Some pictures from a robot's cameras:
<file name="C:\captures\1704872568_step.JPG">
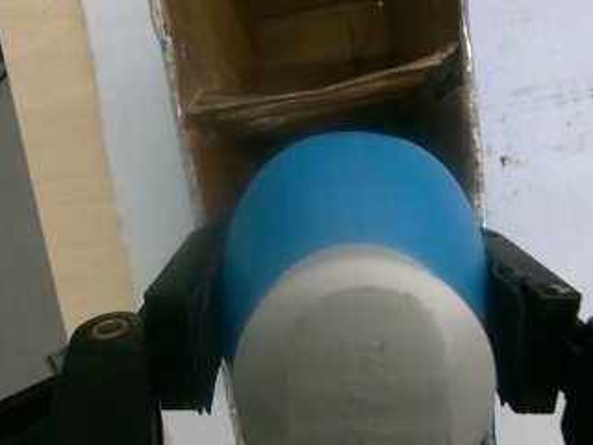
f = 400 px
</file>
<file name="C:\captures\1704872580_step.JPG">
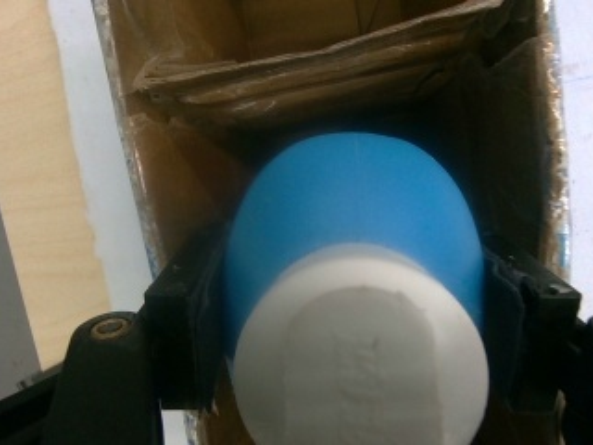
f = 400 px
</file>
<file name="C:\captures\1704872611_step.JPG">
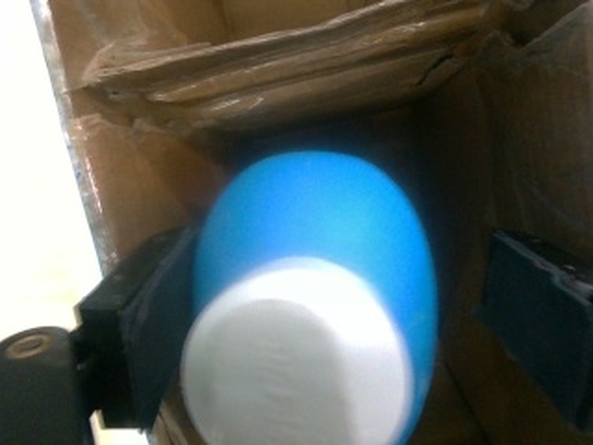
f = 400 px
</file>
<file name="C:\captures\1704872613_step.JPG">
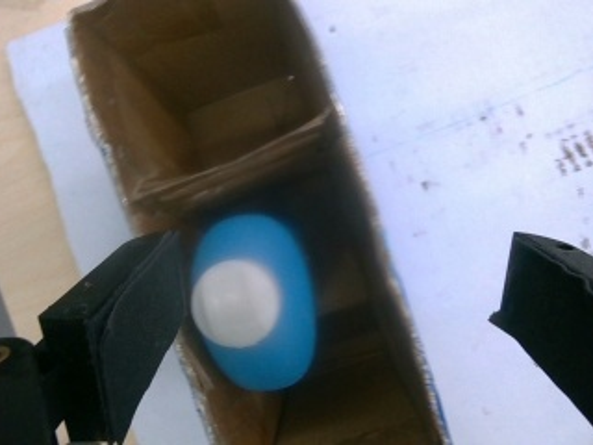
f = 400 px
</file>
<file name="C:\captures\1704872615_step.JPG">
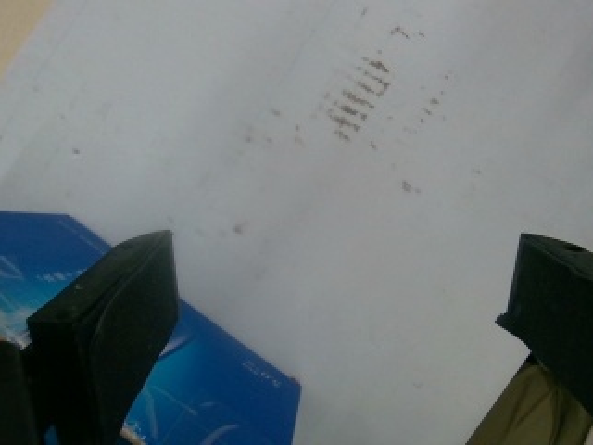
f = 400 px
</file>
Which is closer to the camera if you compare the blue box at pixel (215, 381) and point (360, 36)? the blue box at pixel (215, 381)
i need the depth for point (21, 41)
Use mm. 369 millimetres
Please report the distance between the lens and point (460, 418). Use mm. 328 millimetres
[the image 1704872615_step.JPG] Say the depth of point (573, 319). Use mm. 75 millimetres
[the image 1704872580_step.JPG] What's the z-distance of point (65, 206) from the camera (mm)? 307 millimetres
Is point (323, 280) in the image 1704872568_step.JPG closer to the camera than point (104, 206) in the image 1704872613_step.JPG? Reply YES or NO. YES
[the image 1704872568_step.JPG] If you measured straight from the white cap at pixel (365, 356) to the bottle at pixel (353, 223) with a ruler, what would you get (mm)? 26 millimetres
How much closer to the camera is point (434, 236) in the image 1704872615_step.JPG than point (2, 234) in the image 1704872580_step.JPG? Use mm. 731 millimetres
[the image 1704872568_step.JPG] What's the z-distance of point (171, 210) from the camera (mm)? 331 millimetres
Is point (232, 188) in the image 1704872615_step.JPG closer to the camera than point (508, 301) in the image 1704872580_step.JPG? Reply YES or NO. NO
